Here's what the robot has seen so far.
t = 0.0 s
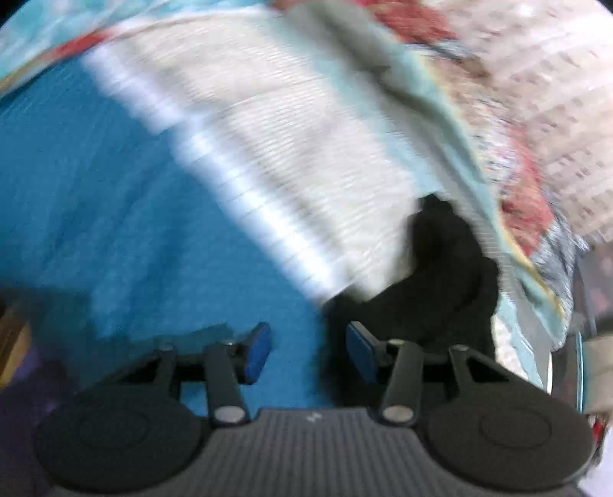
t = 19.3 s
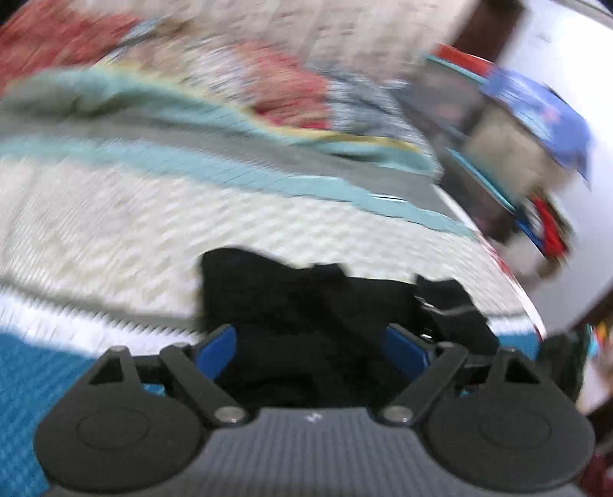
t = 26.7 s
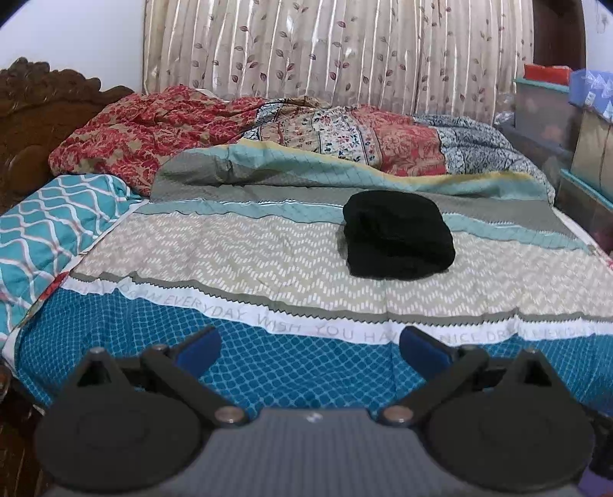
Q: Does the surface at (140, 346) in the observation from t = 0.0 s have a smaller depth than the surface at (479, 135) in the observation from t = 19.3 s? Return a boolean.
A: True
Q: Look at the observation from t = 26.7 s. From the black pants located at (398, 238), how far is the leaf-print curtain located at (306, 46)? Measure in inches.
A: ~45.5 inches.
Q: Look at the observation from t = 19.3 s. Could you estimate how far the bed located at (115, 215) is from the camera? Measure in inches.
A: ~11.5 inches.
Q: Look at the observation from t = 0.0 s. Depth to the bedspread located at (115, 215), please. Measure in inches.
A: ~5.9 inches.
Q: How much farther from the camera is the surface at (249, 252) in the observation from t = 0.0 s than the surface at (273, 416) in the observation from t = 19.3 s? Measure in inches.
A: 5.8 inches.
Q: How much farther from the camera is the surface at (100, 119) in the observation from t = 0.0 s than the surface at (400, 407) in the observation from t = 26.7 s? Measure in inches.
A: 3.8 inches.
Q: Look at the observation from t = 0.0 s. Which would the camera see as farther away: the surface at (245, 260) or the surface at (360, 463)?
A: The surface at (245, 260).
